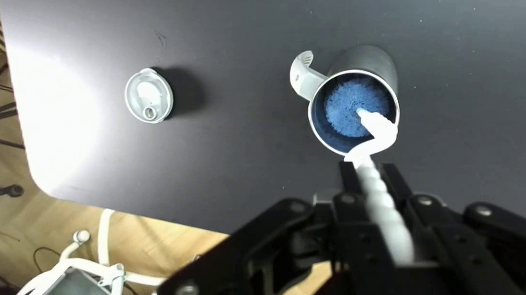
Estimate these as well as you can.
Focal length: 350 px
Looking at the picture, what's the actual width of the lid?
roughly 8.9 cm
How far is the lid from me, looking through this camera?
61.5 cm.
